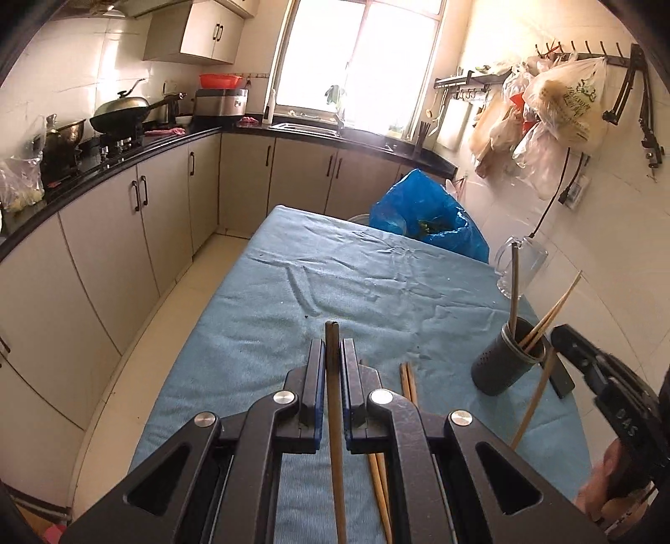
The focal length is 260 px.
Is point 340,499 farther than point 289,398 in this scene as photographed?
Yes

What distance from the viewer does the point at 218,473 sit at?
2.04 inches

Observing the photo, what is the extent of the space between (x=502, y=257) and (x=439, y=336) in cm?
34.4

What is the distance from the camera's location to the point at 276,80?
1.552 m

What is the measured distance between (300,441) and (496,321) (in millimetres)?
523

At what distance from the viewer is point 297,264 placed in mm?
447

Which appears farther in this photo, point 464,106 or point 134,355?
point 464,106

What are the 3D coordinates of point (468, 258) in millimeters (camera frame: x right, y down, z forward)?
(377, -59, 642)

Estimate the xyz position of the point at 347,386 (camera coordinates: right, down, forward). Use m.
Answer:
(0.005, 0.037, 0.083)

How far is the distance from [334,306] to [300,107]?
6.421 feet

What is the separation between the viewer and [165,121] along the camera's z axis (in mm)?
1160

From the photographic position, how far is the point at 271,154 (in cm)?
136.8

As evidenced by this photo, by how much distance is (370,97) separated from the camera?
1.622 metres

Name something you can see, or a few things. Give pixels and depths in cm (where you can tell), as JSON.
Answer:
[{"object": "single wooden chopstick", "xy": [335, 418]}, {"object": "tabletop", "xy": [335, 271], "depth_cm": 45.7}, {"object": "clear glass mug", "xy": [524, 263]}, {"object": "blue plastic bag", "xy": [427, 217], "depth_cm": 88.1}]

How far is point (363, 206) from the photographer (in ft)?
5.064

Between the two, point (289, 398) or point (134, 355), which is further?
point (134, 355)

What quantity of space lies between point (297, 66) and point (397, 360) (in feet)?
7.105

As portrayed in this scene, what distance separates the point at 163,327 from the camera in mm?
1043
